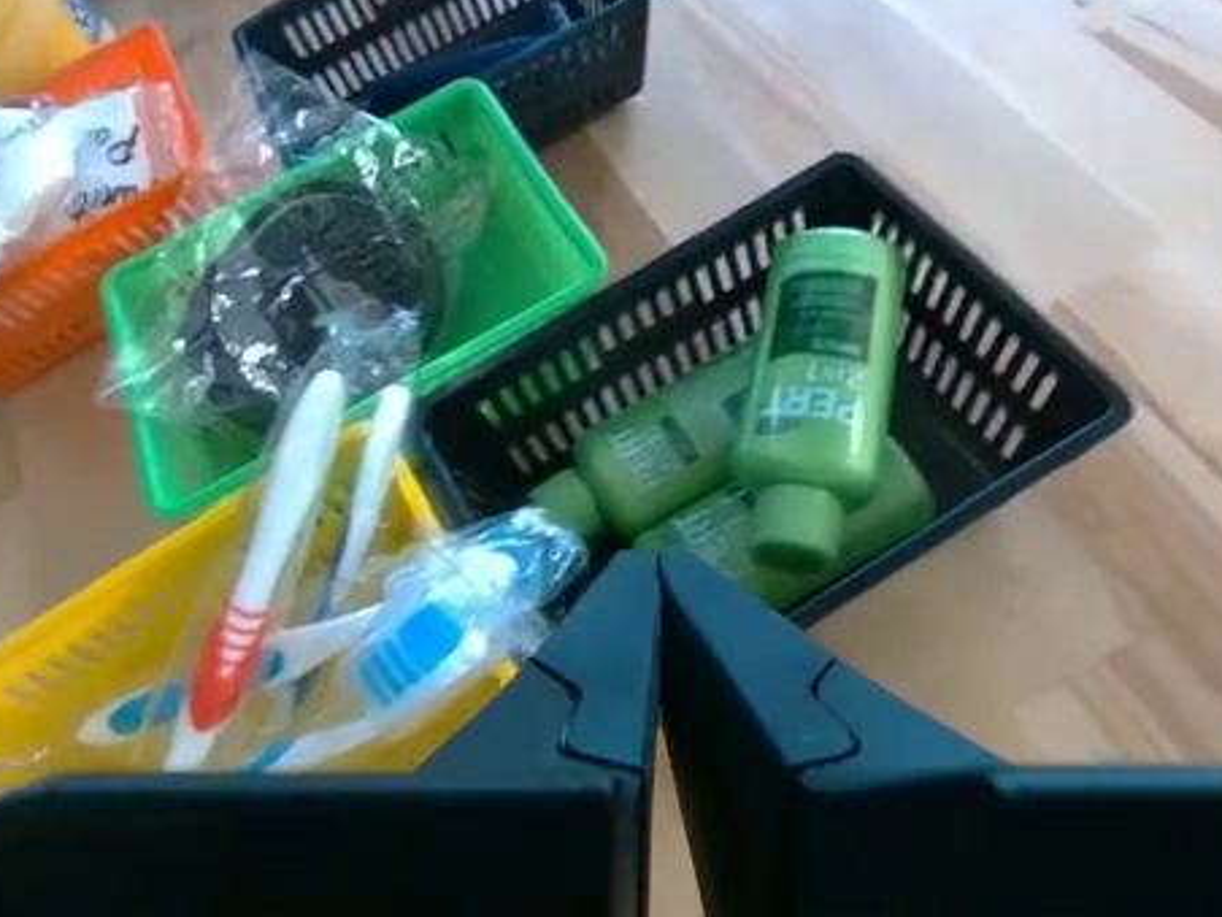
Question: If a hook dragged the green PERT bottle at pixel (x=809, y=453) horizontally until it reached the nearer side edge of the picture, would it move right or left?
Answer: Right

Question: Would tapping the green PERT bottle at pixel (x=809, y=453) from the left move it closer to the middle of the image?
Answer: No

